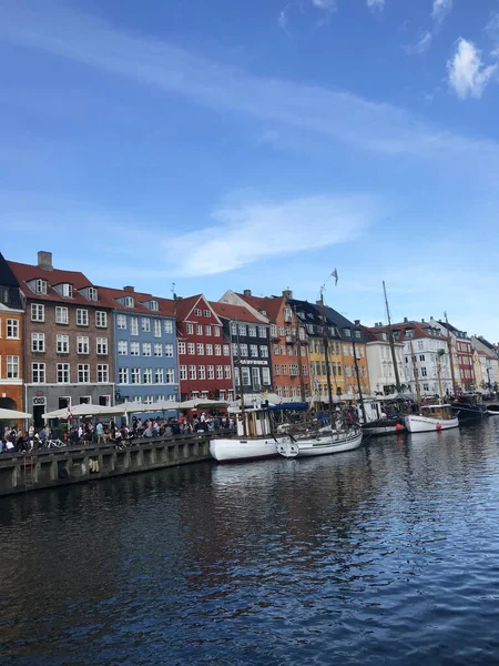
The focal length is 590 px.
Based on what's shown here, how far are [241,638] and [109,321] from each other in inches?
2063

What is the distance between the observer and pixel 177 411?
66.4 meters

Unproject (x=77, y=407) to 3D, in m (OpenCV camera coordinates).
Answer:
(-12.39, 5.38, 42.28)

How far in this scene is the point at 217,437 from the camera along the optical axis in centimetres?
5022

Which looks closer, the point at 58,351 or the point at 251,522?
the point at 251,522

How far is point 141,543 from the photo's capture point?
2080 centimetres

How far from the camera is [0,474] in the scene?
34.7 m

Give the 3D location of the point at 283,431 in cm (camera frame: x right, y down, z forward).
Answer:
(303, 878, 5266)

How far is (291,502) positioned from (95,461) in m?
18.7

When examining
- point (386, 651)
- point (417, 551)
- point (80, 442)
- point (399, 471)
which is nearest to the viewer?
point (386, 651)

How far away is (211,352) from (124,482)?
119 feet

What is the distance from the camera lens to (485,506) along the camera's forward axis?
2234 centimetres

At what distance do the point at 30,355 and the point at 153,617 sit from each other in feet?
143

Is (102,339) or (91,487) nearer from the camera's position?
(91,487)

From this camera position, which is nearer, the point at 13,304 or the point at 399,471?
the point at 399,471

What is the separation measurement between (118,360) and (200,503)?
36.3m

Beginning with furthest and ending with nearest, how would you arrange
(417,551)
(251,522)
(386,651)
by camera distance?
(251,522) > (417,551) > (386,651)

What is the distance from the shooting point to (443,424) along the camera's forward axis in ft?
229

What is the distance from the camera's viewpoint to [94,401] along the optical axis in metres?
58.7

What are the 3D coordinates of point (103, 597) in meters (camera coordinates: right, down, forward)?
(-3.82, 6.92, 15.41)

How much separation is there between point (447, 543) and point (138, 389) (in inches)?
1958

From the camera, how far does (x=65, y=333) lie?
57.0 metres

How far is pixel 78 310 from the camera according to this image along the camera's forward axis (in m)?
58.8
